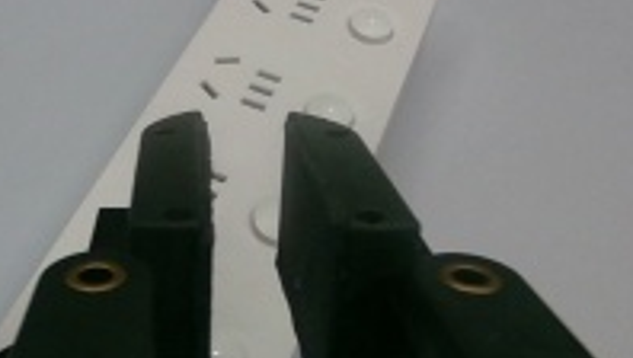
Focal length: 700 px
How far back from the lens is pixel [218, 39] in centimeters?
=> 23.1 centimetres
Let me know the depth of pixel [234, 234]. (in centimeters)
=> 18.8 centimetres
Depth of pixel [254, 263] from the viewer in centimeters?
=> 18.5 centimetres
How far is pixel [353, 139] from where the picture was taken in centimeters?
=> 10.6 centimetres
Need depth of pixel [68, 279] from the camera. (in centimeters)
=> 7.4 centimetres
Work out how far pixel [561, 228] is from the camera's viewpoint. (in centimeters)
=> 24.3 centimetres
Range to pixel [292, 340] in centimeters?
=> 17.4 centimetres
